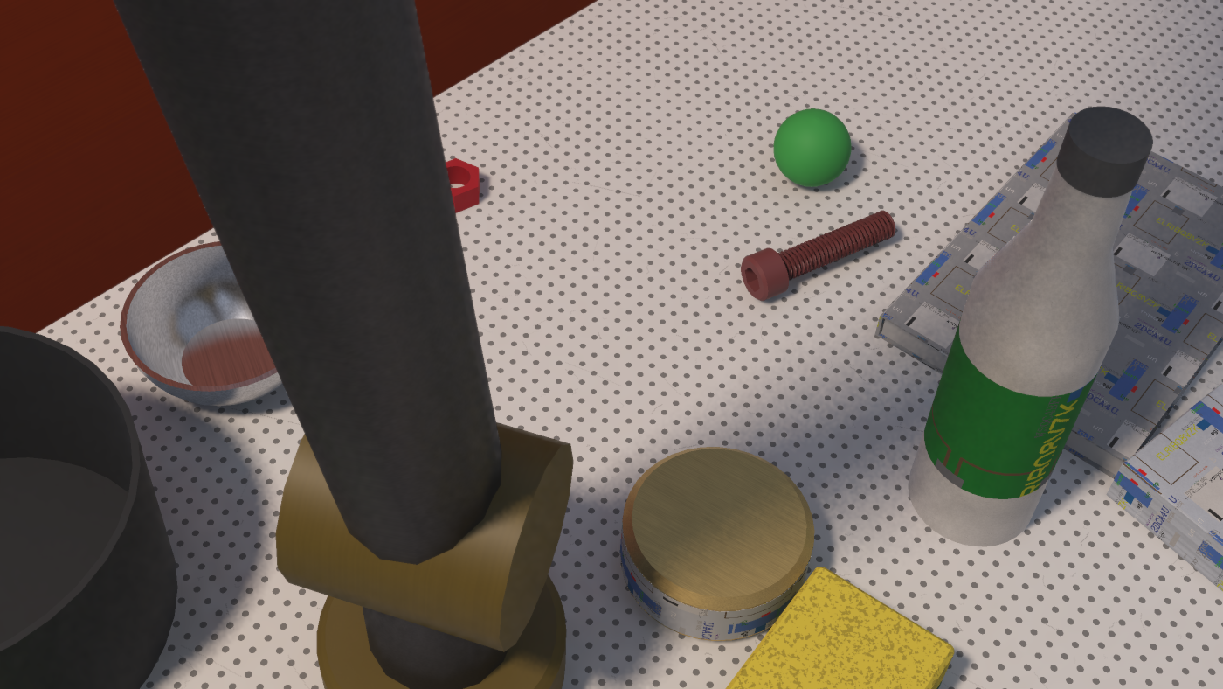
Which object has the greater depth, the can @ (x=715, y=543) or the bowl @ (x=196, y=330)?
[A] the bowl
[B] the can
A
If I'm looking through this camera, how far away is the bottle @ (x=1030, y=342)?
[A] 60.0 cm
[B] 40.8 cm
A
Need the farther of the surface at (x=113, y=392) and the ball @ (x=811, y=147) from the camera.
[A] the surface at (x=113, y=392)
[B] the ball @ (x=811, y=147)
B
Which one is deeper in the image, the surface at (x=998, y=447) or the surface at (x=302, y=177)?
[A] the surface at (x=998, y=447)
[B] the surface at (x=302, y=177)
A
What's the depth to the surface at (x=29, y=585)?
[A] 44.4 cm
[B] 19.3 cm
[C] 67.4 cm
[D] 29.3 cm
C
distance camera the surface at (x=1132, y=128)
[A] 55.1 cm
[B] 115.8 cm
A
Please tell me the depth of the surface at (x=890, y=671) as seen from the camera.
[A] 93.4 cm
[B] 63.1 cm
B
